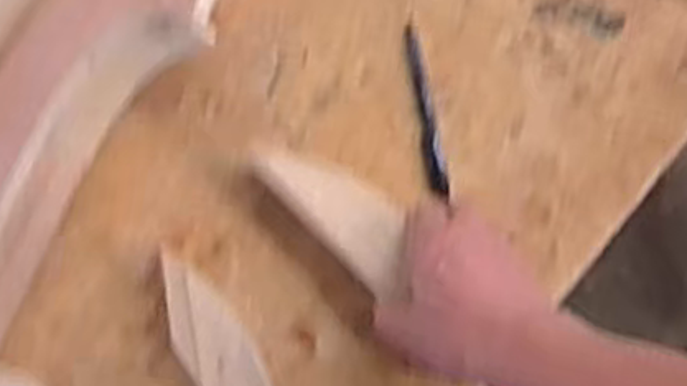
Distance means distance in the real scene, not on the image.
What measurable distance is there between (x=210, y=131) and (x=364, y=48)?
12.5cm

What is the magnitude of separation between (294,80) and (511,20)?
6.34 inches

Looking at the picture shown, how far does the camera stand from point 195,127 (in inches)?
30.74

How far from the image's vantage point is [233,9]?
2.598ft

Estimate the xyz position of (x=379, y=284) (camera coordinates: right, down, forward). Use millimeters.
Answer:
(24, 60, 723)

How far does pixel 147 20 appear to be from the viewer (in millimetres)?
729

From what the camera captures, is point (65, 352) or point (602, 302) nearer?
point (65, 352)

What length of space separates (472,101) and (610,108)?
97 mm

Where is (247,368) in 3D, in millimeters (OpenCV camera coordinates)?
(-61, 112, 710)

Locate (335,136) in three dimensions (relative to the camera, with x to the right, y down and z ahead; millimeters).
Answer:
(-6, -40, 776)

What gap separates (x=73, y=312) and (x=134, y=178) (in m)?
0.101

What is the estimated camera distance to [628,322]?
4.948ft

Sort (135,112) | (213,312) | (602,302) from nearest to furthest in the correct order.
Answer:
(213,312)
(135,112)
(602,302)

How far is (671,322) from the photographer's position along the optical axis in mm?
1501

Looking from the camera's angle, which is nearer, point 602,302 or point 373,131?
point 373,131

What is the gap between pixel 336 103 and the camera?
0.780m

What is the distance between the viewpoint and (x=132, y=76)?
0.764m

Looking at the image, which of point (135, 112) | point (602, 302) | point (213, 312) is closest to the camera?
point (213, 312)

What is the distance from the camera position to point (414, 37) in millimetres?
781

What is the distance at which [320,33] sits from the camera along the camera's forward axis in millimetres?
788

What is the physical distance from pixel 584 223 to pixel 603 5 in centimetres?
15.7

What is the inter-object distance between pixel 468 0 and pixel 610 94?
12.1 centimetres

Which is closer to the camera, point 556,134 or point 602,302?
point 556,134
